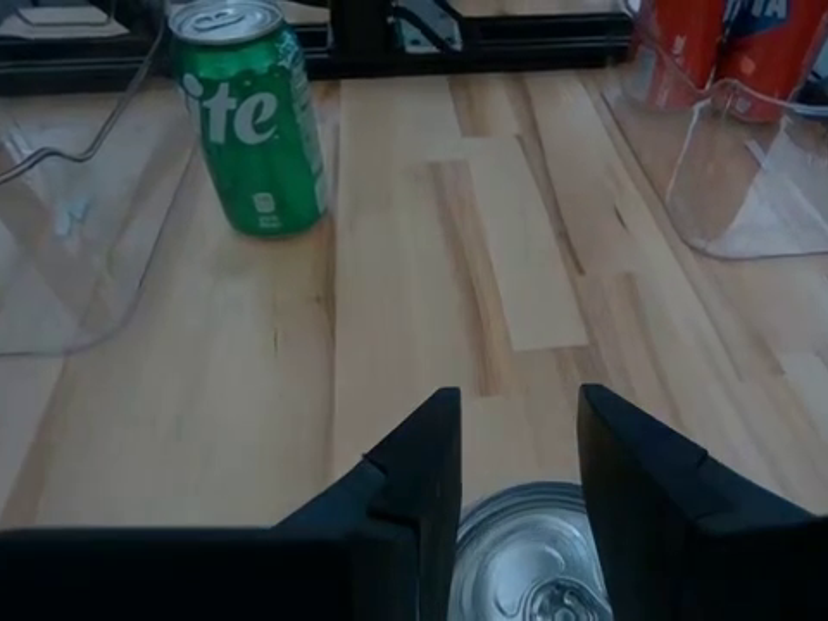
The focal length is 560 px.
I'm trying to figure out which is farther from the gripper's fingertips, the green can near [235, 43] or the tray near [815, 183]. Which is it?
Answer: tray
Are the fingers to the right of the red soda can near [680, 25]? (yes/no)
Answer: No.
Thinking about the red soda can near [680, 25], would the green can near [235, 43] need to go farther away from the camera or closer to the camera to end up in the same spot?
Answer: farther
